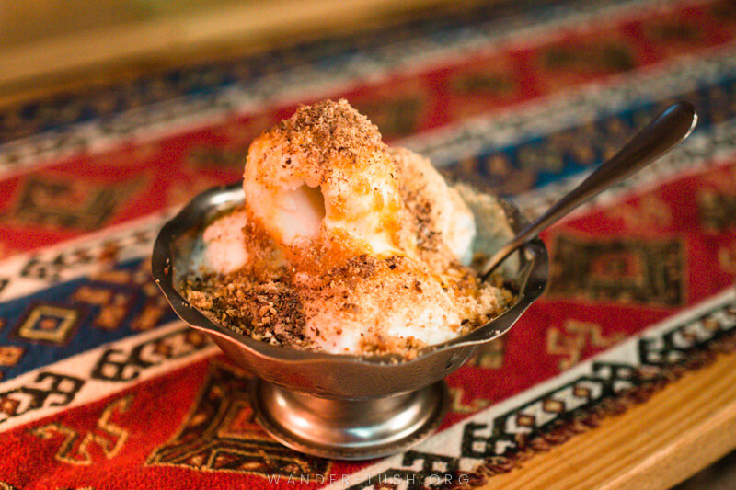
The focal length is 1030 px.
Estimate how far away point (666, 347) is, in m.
0.324
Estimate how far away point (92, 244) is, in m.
0.373
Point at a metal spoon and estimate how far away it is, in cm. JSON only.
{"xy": [610, 171], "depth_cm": 28.1}
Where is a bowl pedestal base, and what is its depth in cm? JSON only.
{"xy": [348, 420], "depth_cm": 28.1}
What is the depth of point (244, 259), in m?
0.281
